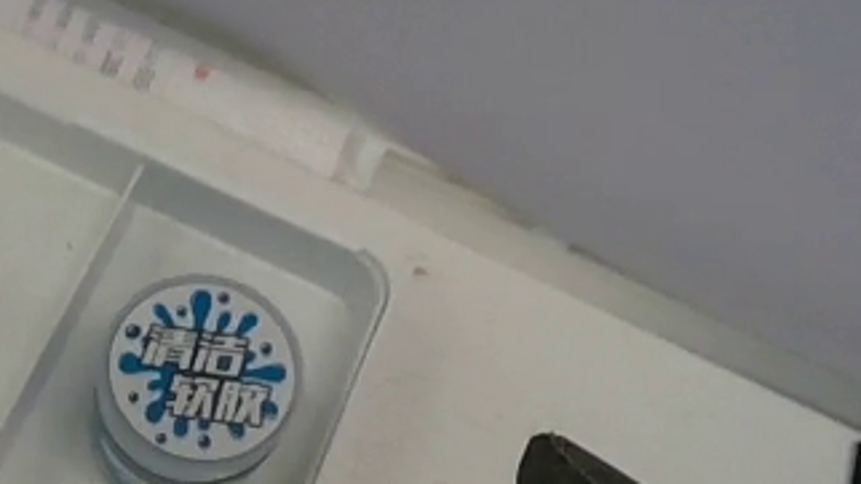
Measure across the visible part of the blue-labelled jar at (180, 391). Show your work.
Actual size ≈ 6.0 cm
Endpoints: (100, 366), (286, 424)
Size in pixels = sqrt((286 - 100)^2 + (424 - 366)^2) = 195 px
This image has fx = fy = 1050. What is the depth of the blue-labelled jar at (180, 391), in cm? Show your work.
Depth = focal length * actual size / size in pixels = 1050 * 6.0 / 195 = 32.3 cm
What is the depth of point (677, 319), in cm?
47.4
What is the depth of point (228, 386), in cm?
32.6
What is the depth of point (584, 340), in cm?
44.7
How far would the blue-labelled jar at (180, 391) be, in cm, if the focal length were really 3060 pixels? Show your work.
Depth = focal length * actual size / size in pixels = 3060 * 6.0 / 195 = 94.2 cm
